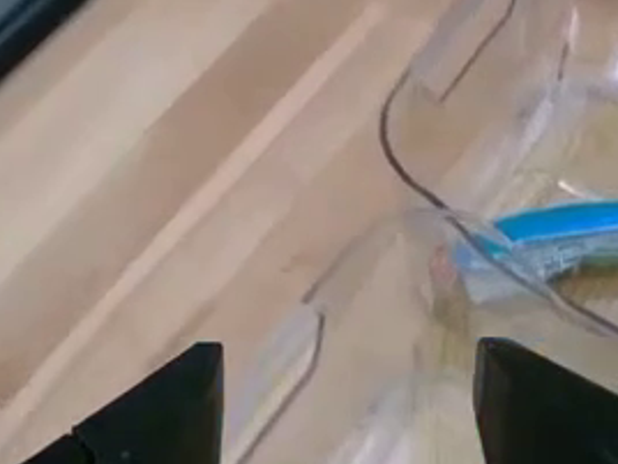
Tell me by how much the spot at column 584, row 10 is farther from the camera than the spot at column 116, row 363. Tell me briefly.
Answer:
Roughly 72 millimeters.
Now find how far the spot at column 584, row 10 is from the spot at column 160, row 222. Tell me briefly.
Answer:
The distance is about 248 millimeters.
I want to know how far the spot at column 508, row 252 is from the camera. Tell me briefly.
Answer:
It's about 238 millimeters away.
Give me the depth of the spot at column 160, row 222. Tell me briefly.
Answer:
About 366 millimeters from the camera.
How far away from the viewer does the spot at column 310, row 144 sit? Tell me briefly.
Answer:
Depth: 380 millimeters.
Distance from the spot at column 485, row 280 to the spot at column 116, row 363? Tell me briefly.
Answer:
Somewhere around 165 millimeters.
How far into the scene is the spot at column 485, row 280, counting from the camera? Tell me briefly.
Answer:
Maybe 307 millimeters.
